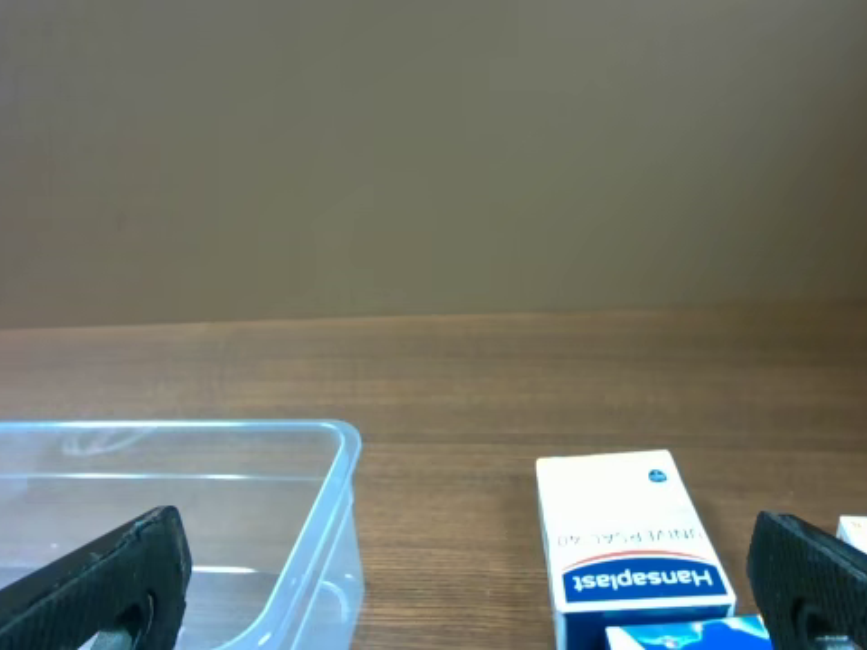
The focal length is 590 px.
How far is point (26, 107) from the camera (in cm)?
56.6
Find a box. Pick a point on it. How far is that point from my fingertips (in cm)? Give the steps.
Where the fingertips would meet: pixel (482, 538), depth ~ 9.5 cm
Box: pixel (631, 560), depth ~ 27.9 cm
Forward = object depth - fingertip depth = 27.9 - 9.5 = 18.4 cm
Right of the fingertips ~ 7.1 cm
Down from the fingertips ~ 7.9 cm
Distance = sqrt(forward**2 + right**2 + down**2) = sqrt(18.4**2 + 7.1**2 + 7.9**2) = 21.2 cm
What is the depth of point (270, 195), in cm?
59.4
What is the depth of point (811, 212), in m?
0.574
